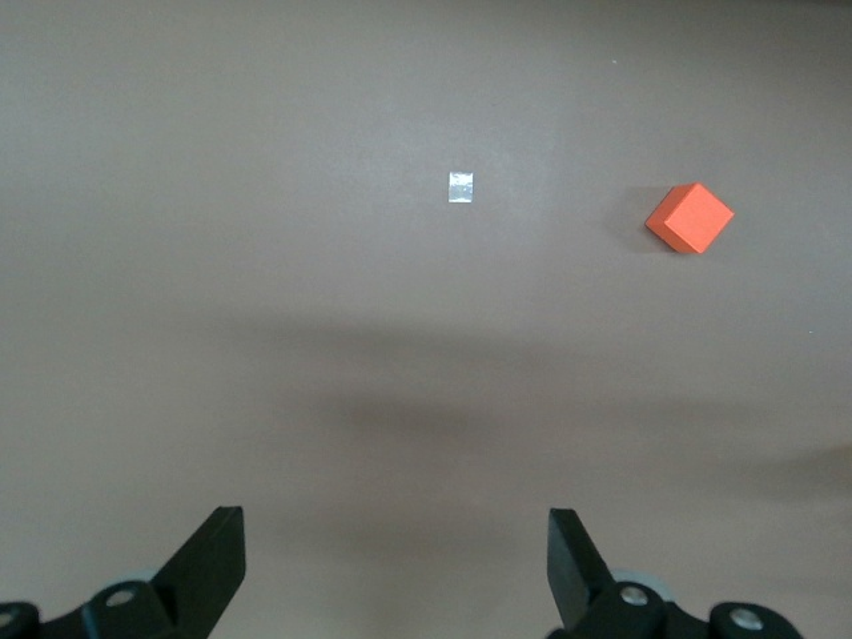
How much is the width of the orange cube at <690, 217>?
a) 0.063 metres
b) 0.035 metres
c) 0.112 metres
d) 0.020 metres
a)
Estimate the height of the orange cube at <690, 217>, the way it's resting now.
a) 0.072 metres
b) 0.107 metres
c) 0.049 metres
c)
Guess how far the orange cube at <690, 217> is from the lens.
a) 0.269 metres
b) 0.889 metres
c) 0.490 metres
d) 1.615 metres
c)
